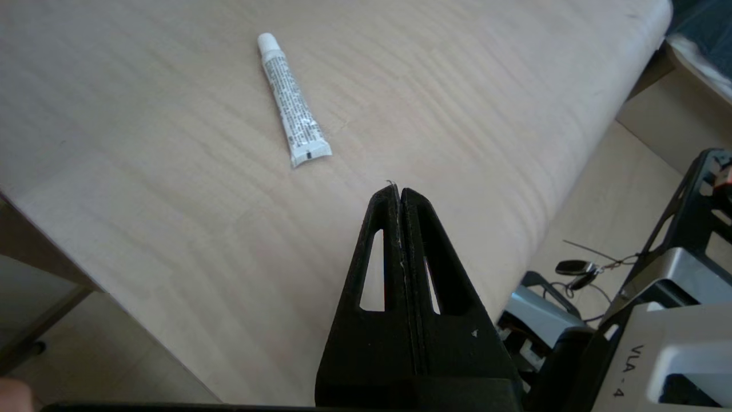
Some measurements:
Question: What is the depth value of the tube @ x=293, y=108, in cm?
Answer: 18.1 centimeters.

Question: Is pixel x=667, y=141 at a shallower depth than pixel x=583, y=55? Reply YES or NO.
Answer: NO.

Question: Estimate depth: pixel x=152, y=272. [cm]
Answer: 14.5 centimeters.

